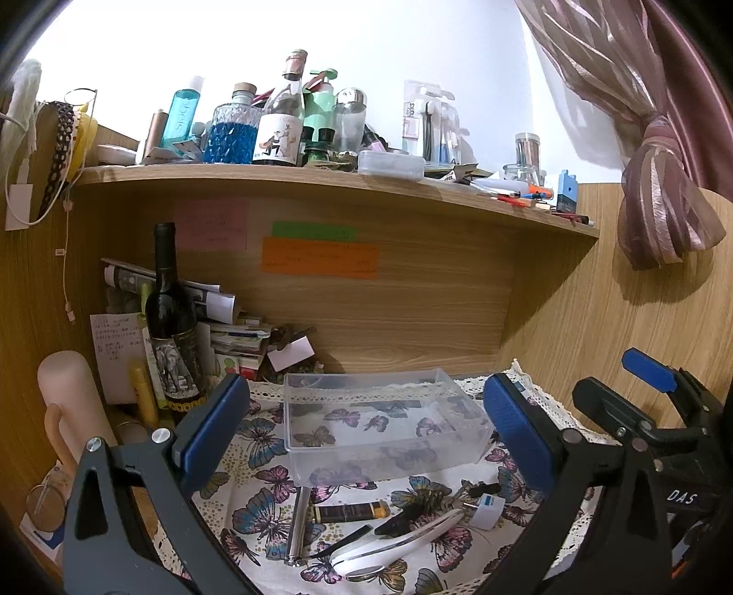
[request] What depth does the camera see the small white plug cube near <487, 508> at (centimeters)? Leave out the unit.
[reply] 21.8
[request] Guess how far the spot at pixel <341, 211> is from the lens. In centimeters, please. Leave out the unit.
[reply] 46.7
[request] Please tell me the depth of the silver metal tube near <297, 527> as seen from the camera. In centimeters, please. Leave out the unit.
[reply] 21.1
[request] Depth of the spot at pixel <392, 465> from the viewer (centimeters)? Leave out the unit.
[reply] 28.7
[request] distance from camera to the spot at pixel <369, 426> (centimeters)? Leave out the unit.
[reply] 40.1
